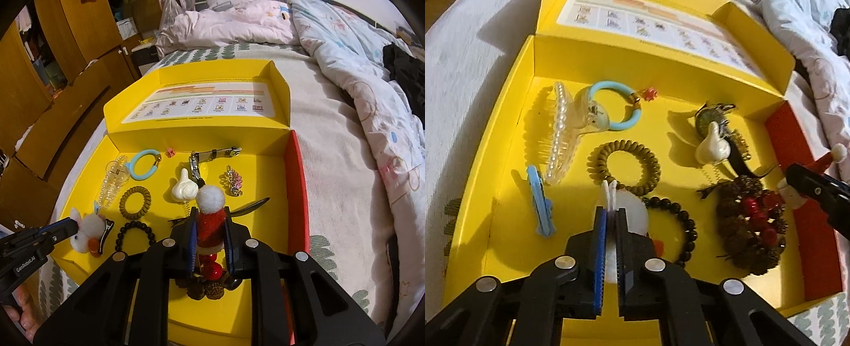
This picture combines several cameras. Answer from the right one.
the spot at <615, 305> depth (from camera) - 16.8 centimetres
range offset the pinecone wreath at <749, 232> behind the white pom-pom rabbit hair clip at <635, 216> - 6.5 centimetres
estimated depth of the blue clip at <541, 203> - 17.8 centimetres
